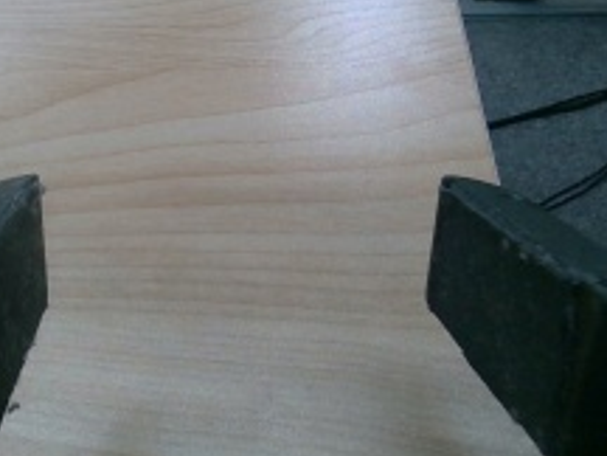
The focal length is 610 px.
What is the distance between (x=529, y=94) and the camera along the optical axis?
1.228 m

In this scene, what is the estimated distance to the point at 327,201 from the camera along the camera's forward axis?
15.5 cm

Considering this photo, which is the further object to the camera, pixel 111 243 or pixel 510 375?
pixel 111 243

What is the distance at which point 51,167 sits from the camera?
16.0 centimetres

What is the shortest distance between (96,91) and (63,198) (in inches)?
1.68

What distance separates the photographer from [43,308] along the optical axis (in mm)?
96

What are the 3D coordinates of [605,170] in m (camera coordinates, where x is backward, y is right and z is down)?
(-1.115, 0.491, -0.099)

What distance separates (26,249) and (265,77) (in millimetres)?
112

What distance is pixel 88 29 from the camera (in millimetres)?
198

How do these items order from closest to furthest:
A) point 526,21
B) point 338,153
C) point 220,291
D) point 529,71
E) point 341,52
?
1. point 220,291
2. point 338,153
3. point 341,52
4. point 529,71
5. point 526,21

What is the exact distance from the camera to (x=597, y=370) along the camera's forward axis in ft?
0.253

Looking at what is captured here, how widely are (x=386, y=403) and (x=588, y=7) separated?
1446 mm

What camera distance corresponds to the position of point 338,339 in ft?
0.438

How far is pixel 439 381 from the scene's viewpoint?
12.9cm

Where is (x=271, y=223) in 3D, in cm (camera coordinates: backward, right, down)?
(-15.1, -0.8, -0.1)

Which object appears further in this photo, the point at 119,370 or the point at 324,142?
the point at 324,142

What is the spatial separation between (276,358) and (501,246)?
5.8cm

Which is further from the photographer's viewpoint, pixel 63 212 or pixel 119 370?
pixel 63 212

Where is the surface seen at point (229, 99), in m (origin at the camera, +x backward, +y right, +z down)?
(-0.177, -0.022, -0.037)

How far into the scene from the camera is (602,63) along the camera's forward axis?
1.273 m

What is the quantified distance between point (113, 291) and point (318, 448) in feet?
0.185

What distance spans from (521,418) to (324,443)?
0.045m

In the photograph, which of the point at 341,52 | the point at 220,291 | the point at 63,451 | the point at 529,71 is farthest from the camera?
the point at 529,71
